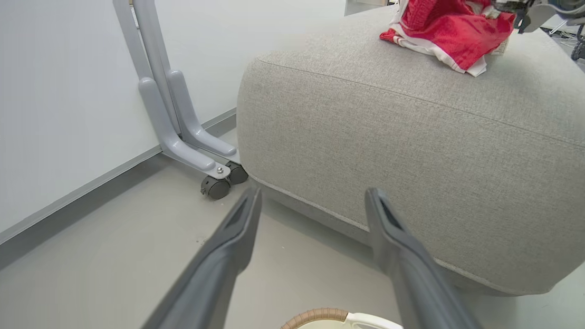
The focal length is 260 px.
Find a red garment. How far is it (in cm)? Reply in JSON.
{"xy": [442, 21], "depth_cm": 31.8}
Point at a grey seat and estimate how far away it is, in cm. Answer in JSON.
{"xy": [496, 153], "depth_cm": 28.2}
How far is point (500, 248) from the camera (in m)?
0.321
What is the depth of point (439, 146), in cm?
30.3
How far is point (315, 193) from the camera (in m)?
0.432
